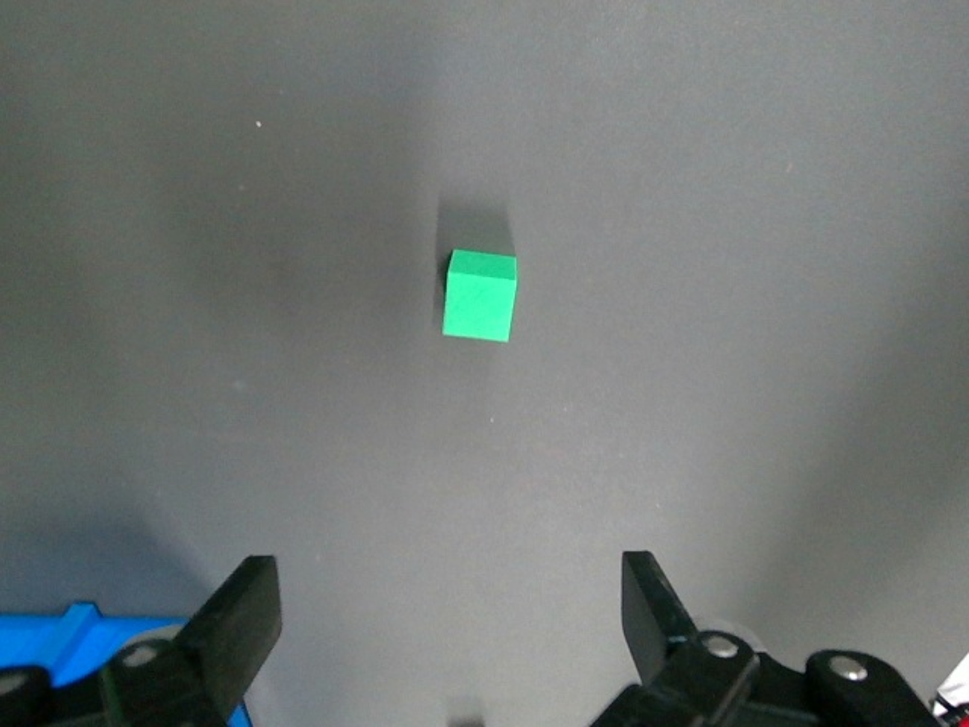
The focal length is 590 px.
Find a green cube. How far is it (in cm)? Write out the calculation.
Pixel: (482, 279)
Opposite edges: (475, 338), (484, 254)
Size in pixels = √((484 − 475)² + (338 − 254)²) = 84 px
Real size ≈ 4.5 cm
Depth = focal length × real size / size in pixels = 590 × 4.5 / 84 = 31.6 cm
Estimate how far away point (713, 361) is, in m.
0.347
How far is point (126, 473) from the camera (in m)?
0.407
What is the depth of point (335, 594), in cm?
46.8
